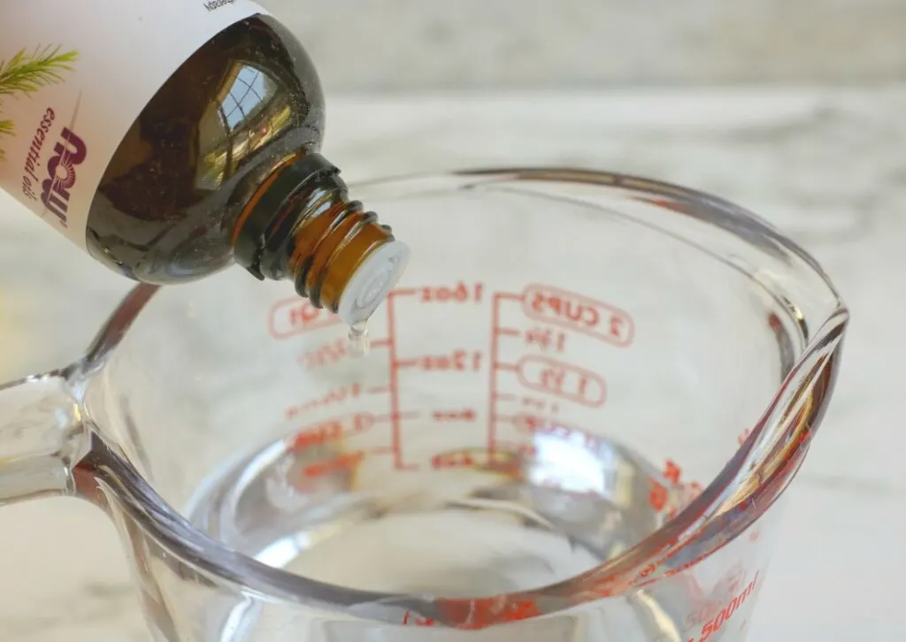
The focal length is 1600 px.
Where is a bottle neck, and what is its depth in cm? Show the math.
Location: (314, 235)
Endpoints: (255, 194), (390, 286)
Apparent span = √((390 - 255)² + (286 - 194)²) = 163 px
Physical span ≈ 2.7 cm
Depth = focal length · physical span / apparent span = 1600 · 2.7 / 163 = 26.5 cm
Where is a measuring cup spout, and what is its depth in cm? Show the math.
Location: (801, 401)
Endpoints: (763, 477), (844, 309)
Apparent span = √((844 - 763)² + (477 - 309)²) = 187 px
Physical span ≈ 3.0 cm
Depth = focal length · physical span / apparent span = 1600 · 3.0 / 187 = 25.7 cm
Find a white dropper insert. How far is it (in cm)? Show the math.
Location: (372, 281)
Endpoints: (343, 322), (403, 242)
Apparent span = √((403 - 343)² + (322 - 242)²) = 100 px
Physical span ≈ 1.6 cm
Depth = focal length · physical span / apparent span = 1600 · 1.6 / 100 = 25.6 cm
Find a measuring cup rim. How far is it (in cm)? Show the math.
Location: (563, 591)
Endpoints: (134, 515), (818, 416)
Apparent span = √((818 - 134)² + (515 - 416)²) = 691 px
Physical span ≈ 10.4 cm
Depth = focal length · physical span / apparent span = 1600 · 10.4 / 691 = 24.1 cm
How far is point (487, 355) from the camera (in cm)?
36.9
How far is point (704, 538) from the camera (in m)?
0.240
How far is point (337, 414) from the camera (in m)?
0.364
